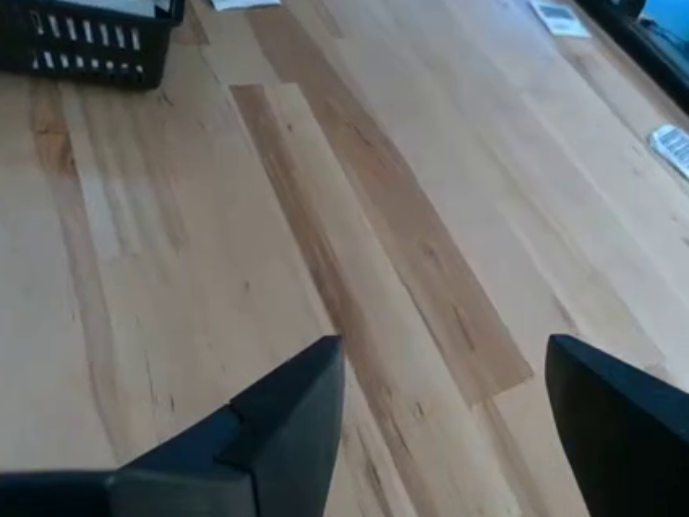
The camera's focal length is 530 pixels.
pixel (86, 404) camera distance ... 20.5cm
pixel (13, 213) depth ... 24.6cm
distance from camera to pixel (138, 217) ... 25.9cm
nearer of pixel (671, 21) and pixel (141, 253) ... pixel (141, 253)
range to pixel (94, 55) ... 28.3cm
